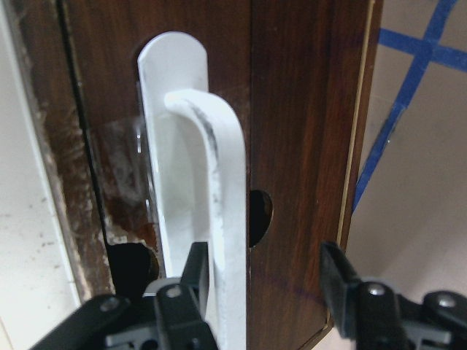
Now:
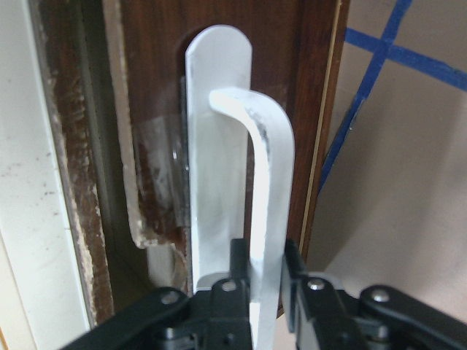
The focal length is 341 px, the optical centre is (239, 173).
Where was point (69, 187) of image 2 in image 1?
[70, 237]
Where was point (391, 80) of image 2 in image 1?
[437, 85]
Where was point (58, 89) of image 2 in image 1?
[50, 123]
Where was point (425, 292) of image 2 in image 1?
out of view
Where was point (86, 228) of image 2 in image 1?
[93, 282]
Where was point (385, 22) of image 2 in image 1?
[428, 20]
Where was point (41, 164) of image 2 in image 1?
[35, 212]
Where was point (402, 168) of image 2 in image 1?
[453, 186]
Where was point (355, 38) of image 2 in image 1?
[391, 39]
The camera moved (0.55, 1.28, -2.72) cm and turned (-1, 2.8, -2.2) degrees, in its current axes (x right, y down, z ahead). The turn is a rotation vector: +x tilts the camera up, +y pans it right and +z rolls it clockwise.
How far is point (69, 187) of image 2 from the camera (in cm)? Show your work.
Same point in image 1: (70, 237)
Lens distortion: small
Without the rotation = (70, 237) rotated by (1, -2.8, 2.2) degrees = (47, 225)
Parallax in y = 225 - 187 = 38 px
Pixels from centre = 225 - 173 = 52 px
Depth = (focal length * move down - pixels from centre * move ahead) / parallax = (341 * 1.28 - 52 * (-2.72)) / 38 = (436.48 - (-141.44)) / 38 = 577.92 / 38 = 15.2 cm
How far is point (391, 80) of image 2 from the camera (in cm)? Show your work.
Same point in image 1: (437, 85)
Lens distortion: small
Without the rotation = (437, 85) rotated by (1, -2.8, 2.2) degrees = (419, 88)
Parallax in x = 419 - 391 = 28 px
Pixels from centre = 419 - 239 = 180 px
Depth = (focal length * move right - pixels from centre * move ahead) / parallax = (341 * 0.55 - 180 * (-2.72)) / 28 = (187.55 - (-489.6)) / 28 = 677.15 / 28 = 24.2 cm
